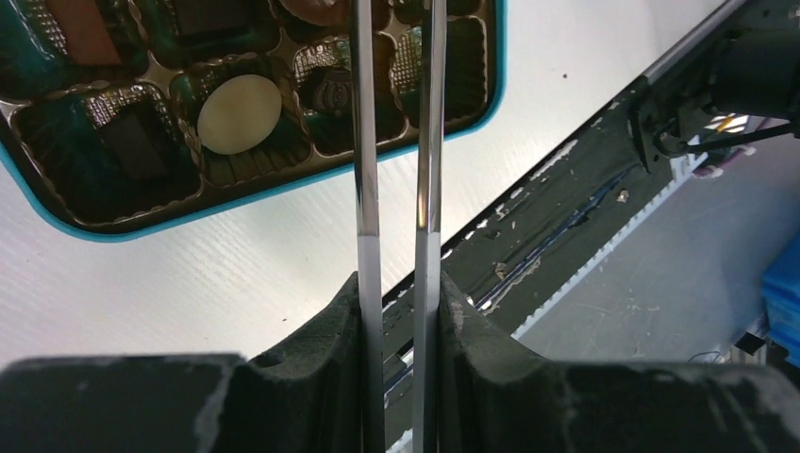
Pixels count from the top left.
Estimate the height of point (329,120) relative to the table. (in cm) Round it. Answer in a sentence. Relative to the table, the height of point (329,120) is 5 cm.
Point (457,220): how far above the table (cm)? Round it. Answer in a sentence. Measured up from the table, point (457,220) is at 0 cm.
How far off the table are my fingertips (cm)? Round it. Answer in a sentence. The fingertips are 10 cm off the table.
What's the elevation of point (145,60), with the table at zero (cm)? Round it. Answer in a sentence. Relative to the table, the height of point (145,60) is 4 cm.
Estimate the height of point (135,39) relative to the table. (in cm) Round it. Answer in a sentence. Relative to the table, the height of point (135,39) is 4 cm.
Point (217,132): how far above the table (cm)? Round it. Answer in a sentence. Relative to the table, the height of point (217,132) is 4 cm.
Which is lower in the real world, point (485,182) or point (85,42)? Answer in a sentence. Of point (485,182) and point (85,42), point (485,182) is lower.
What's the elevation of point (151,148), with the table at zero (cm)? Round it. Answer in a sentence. Point (151,148) is 4 cm above the table.
